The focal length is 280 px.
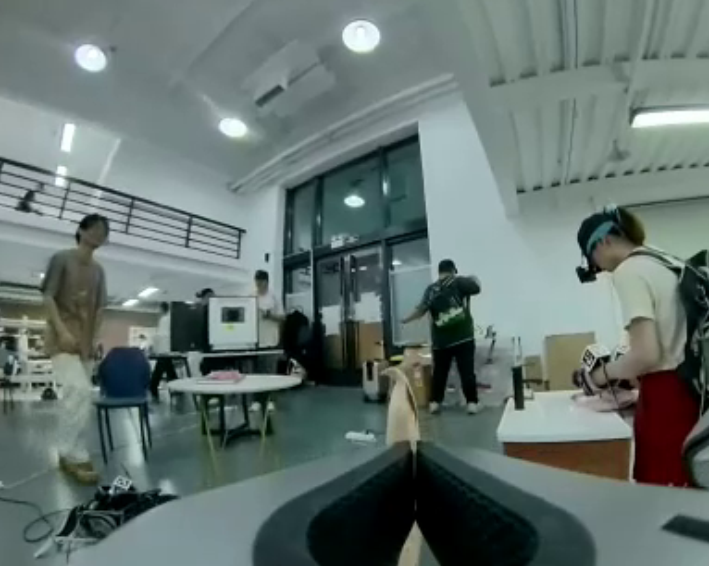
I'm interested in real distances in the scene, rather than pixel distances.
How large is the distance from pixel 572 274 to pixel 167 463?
4.273m

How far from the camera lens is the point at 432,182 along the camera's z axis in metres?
3.887

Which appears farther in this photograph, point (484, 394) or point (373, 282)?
point (373, 282)

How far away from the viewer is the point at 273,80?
3.866 metres

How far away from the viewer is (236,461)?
5.484ft

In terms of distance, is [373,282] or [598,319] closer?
[598,319]

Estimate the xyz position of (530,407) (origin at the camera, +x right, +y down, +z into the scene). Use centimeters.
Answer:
(68.6, 49.7, 89.9)

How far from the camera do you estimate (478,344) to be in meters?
2.851

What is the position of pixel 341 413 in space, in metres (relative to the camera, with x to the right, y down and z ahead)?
(-0.171, 1.412, 2.863)

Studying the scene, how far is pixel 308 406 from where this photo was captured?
3.318 metres

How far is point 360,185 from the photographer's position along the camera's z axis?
5124 millimetres

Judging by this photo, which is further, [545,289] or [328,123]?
[328,123]

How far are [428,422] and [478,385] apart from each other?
32.80 inches

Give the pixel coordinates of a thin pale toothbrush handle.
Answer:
(404,400)

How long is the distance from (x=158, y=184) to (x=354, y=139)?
4000 mm

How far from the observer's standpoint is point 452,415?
8.062 feet

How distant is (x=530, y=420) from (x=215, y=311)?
2309 millimetres

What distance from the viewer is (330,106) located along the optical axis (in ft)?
15.890
